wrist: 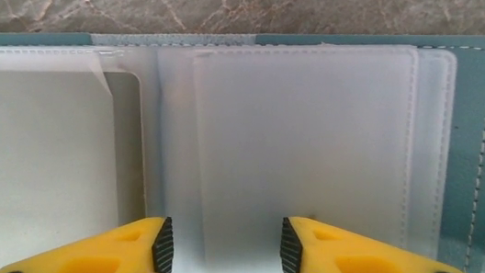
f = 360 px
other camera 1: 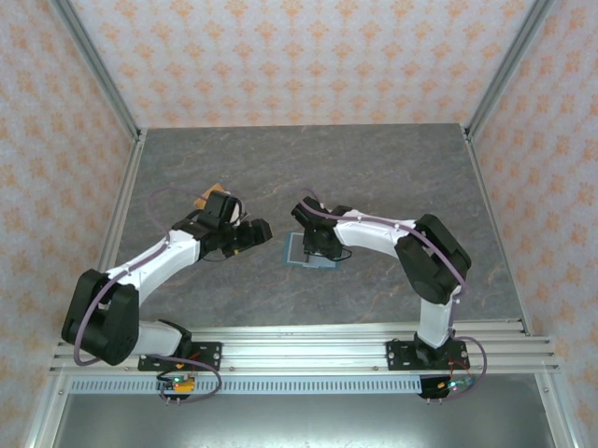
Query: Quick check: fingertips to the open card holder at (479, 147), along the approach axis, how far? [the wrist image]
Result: 0.005 m
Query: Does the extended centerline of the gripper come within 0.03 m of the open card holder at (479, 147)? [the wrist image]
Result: No
